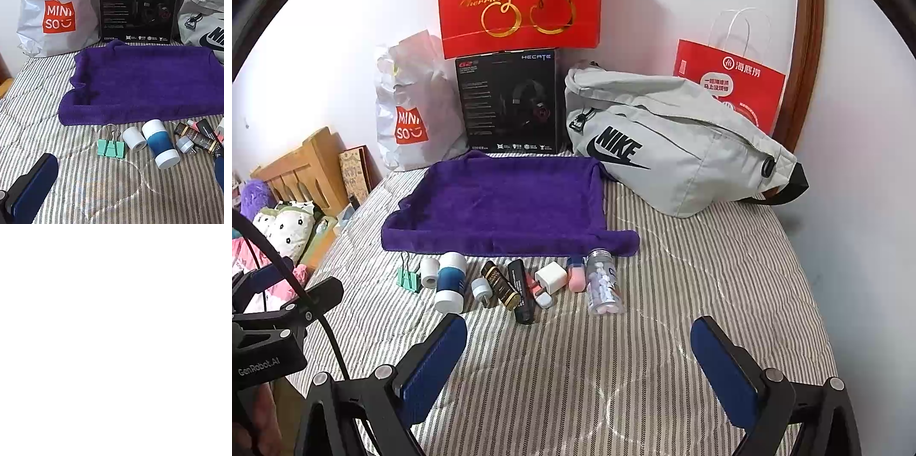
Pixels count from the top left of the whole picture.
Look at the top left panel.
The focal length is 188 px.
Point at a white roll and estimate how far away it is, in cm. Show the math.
Location: (134, 137)
Edge pixels: (126, 128), (141, 149)
Apparent size = sqrt((141 - 126)**2 + (149 - 128)**2) = 26 px
True size ~ 4.1 cm
Depth = focal length * true size / apparent size = 188 * 4.1 / 26 = 29.6 cm
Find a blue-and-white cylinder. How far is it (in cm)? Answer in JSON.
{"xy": [160, 143], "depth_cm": 26.8}
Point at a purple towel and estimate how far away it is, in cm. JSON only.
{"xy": [155, 82], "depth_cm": 40.9}
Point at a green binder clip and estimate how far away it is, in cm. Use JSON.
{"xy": [111, 147], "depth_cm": 28.4}
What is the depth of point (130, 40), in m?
0.54
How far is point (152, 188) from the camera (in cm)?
24.8
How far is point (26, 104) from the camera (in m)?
0.36
